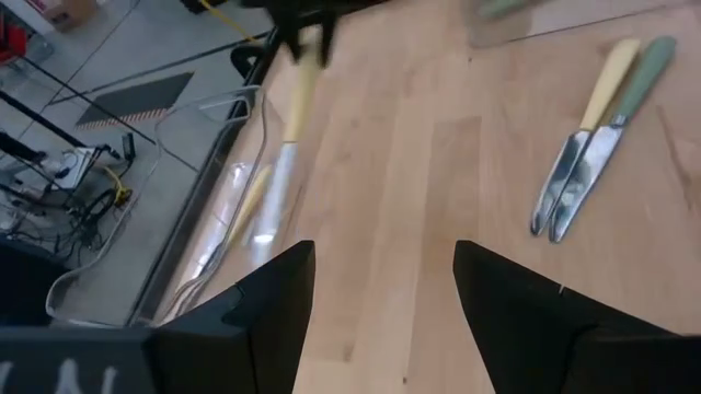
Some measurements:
If the gripper pulled the yellow-handled knife at column 605, row 81 sideways toward itself, which way would the yellow-handled knife at column 605, row 81 slide, right or left, from the camera's view?
[1] left [2] right
-> [1] left
With x growing to the right, is centre_x minus the yellow-handled knife at column 605, row 81's x less than zero?
[1] yes [2] no
-> [1] yes
Which edge of the green-handled knife at column 646, row 68, left or right as the camera sees it, should a person grab to hold it at the end nearest the gripper?
[1] left [2] right
-> [1] left
